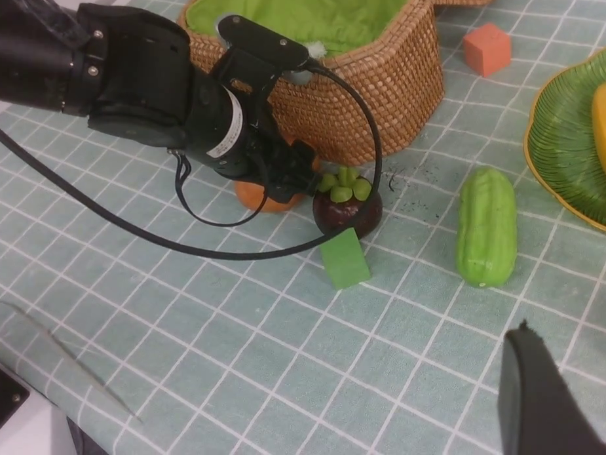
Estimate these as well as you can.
Q1. How wide must the gripper open to fit around the orange cube @ (x=487, y=42)?
A1. The breadth of the orange cube @ (x=487, y=42) is about 2.1 inches.

Q2. Please estimate how far the orange cube @ (x=487, y=42) lies from the dark-purple mangosteen @ (x=344, y=190).
A2. The straight-line distance between the orange cube @ (x=487, y=42) and the dark-purple mangosteen @ (x=344, y=190) is 10.0 inches.

Q3. Depth comparison between the orange cube @ (x=487, y=42) and the dark-purple mangosteen @ (x=344, y=190): which is farther?
A3. Between the dark-purple mangosteen @ (x=344, y=190) and the orange cube @ (x=487, y=42), the one that lies farther from the camera is the orange cube.

